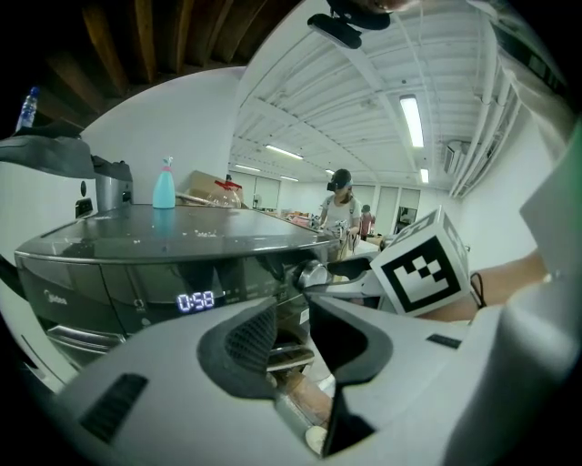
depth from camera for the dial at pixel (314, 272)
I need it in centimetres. 22.2 centimetres.
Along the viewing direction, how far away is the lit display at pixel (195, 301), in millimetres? 123 millimetres.
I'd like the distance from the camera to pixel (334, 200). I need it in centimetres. 136.0 centimetres.
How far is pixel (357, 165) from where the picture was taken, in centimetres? 407.8 centimetres.
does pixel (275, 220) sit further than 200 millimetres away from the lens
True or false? True.
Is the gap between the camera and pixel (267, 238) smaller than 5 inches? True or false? False.
